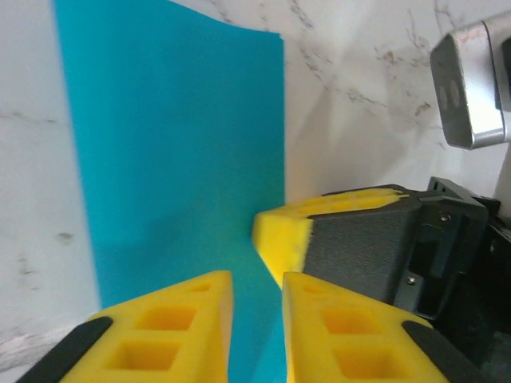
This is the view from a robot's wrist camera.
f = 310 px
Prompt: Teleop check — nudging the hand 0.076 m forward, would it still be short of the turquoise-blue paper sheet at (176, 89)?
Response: no

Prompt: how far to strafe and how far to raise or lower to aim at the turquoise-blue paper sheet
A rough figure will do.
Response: left by 0.03 m, up by 0.05 m

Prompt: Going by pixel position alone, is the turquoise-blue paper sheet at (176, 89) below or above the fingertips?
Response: above

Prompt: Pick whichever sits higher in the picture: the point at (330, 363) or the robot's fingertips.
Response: the robot's fingertips

